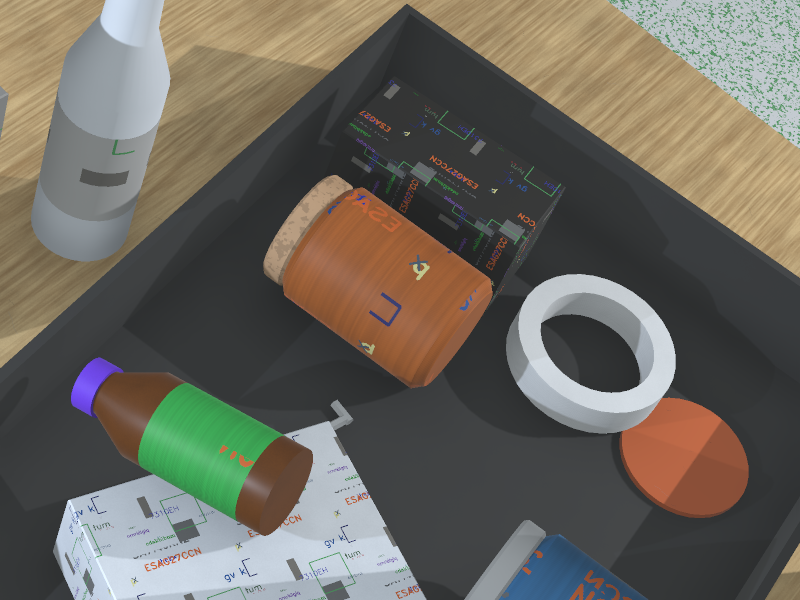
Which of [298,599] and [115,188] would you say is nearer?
[298,599]

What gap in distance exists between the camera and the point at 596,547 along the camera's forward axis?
1.143m

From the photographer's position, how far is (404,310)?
1118 mm

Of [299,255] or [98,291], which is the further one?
[299,255]

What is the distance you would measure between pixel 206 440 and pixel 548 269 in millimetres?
349

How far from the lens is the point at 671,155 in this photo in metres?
1.364

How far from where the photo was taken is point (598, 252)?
1.284 meters

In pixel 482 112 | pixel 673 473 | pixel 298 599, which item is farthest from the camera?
pixel 482 112

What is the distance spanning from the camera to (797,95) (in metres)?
2.788

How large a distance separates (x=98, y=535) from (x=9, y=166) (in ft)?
0.985

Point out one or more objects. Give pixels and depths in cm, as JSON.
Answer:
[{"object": "coaster", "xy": [685, 459], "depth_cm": 119.6}]

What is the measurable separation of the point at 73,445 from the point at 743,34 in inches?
76.54

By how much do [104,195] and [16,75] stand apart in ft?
0.541

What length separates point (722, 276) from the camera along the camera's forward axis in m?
1.248

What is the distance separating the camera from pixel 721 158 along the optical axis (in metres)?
1.377

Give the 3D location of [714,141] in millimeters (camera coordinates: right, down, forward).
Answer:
(228, -115, 1386)

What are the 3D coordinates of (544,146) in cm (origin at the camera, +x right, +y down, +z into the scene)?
(9.6, -10.2, 126.7)

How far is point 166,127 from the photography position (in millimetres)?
1245
